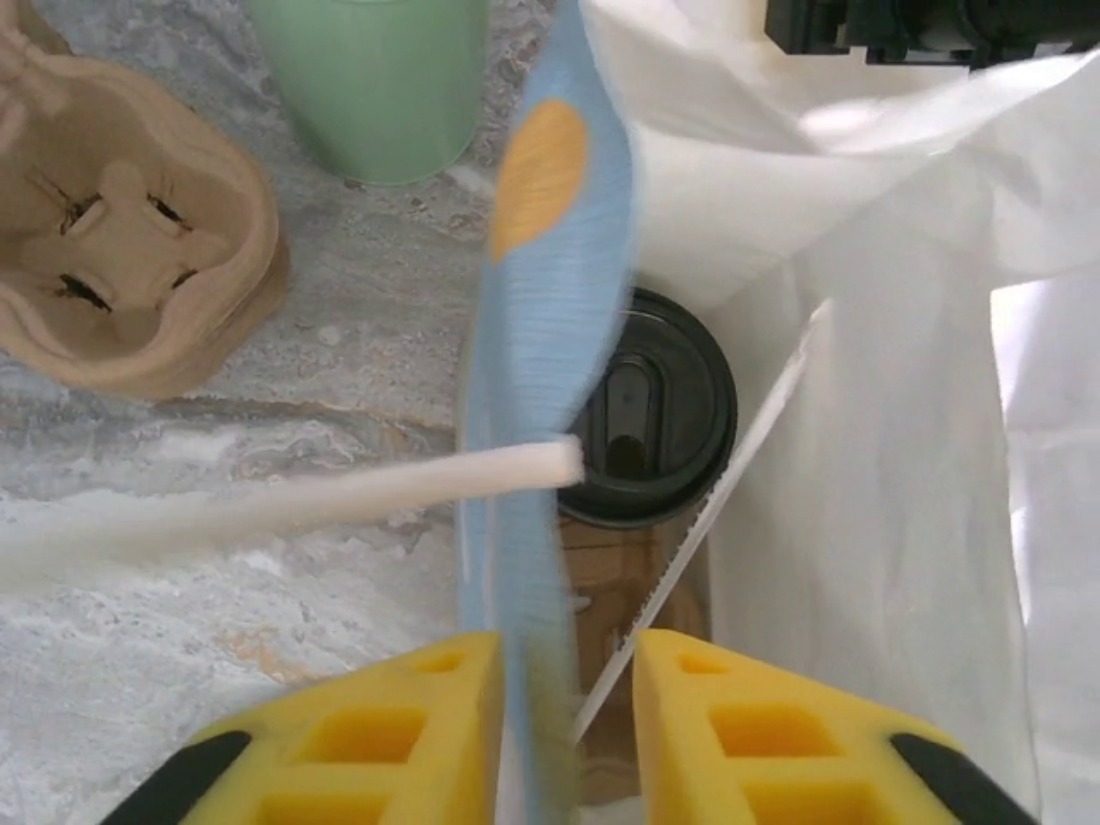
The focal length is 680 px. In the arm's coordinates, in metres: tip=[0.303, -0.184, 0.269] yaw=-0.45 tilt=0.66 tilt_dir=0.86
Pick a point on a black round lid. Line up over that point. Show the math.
Black round lid: at (655, 428)
Where the gripper would land: (566, 665)
Offset right in the picture ≈ 0.057 m
Offset up in the picture ≈ 0.056 m
Picture right, in the arm's axes = (cos(yaw), sin(yaw)) = (cos(-0.45), sin(-0.45)) = (0.900, -0.435)
Picture up, in the arm's axes = (-sin(yaw), cos(yaw)) = (0.435, 0.900)
Move = offset right × picture right + offset up × picture up = 0.057 × (0.900, -0.435) + 0.056 × (0.435, 0.900) = (0.076, 0.026) m
Target = tip + move = (0.303, -0.184) + (0.076, 0.026) = (0.379, -0.158) m
Length of the move = √(0.076² + 0.026²) = 0.080 m
Lined up to begin with (within 0.02 m)? 0.080 ≥ 0.02, so no
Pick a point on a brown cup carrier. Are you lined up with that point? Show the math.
Brown cup carrier: at (146, 258)
Where the gripper would land: (566, 665)
Offset right in the picture ≈ -0.138 m
Offset up in the picture ≈ 0.131 m
Picture right, in the arm's axes = (cos(yaw), sin(yaw)) = (cos(-0.45), sin(-0.45)) = (0.900, -0.435)
Picture up, in the arm's axes = (-sin(yaw), cos(yaw)) = (0.435, 0.900)
Move = offset right × picture right + offset up × picture up = -0.138 × (0.900, -0.435) + 0.131 × (0.435, 0.900) = (-0.067, 0.178) m
Target = tip + move = (0.303, -0.184) + (-0.067, 0.178) = (0.236, -0.006) m
Length of the move = √((-0.067)² + 0.178²) = 0.190 m
Lined up (within 0.02 m)? 0.190 ≥ 0.02, so no
